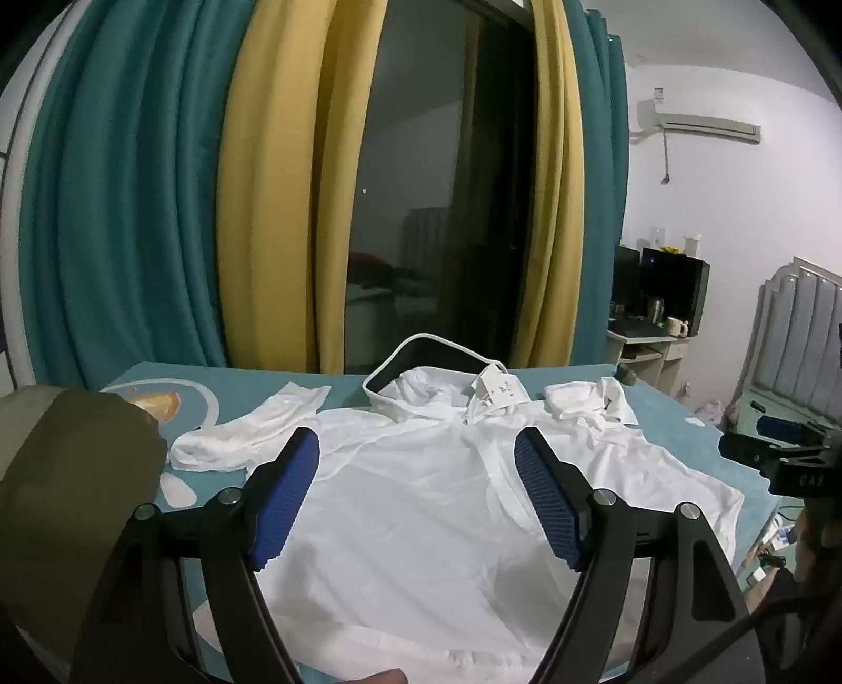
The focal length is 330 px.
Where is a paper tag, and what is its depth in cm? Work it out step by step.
Pixel: (504, 390)
Edge pixels: (486, 367), (511, 405)
Apparent size = √((511 − 486)² + (405 − 367)²) = 45 px
True size ≈ 8.1 cm
Depth = focal length × true size ÷ apparent size = 330 × 8.1 ÷ 45 = 59.4 cm
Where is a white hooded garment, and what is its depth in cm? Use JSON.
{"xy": [416, 561], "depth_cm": 25.1}
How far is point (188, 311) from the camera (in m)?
0.501
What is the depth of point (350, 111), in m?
0.513
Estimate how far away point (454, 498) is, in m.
0.335
